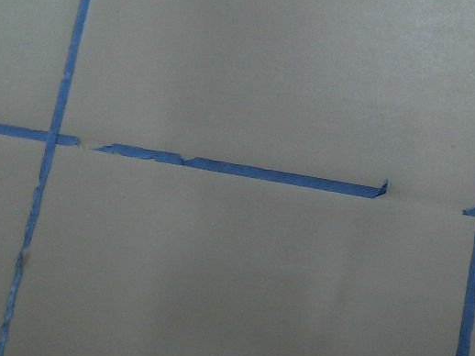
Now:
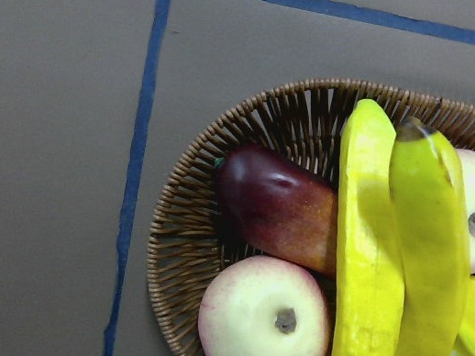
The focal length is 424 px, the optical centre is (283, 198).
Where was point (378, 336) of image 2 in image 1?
out of view
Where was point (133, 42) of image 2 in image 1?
[456, 266]
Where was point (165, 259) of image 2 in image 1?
out of view
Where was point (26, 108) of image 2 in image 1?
[367, 319]
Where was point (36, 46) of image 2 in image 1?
[377, 269]
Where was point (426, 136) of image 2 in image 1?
out of view
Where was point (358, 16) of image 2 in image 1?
out of view
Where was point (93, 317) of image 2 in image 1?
out of view
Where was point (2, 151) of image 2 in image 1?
[346, 355]
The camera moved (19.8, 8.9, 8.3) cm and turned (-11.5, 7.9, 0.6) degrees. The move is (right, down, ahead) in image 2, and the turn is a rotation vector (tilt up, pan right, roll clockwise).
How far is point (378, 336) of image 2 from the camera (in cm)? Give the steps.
In image 1: out of view, so can't triangulate
Depth by eye ≈ 21.5 cm
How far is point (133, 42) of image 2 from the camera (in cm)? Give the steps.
In image 1: (456, 266)
Lens distortion: small
Corrected for the turn = (456, 266) rotated by (11.5, -7.9, -0.6) degrees = (390, 178)
Shift in x = 390 − 133 = 257 px
Pixels from centre = 390 − 283 = 107 px
Depth = (focal length × move right − pixels from centre × move ahead) ÷ shift = (424 × 19.8 − 107 × 8.3) ÷ 257 = (8395.2 − 888.1) ÷ 257 = 7507.1 ÷ 257 = 29.2 cm
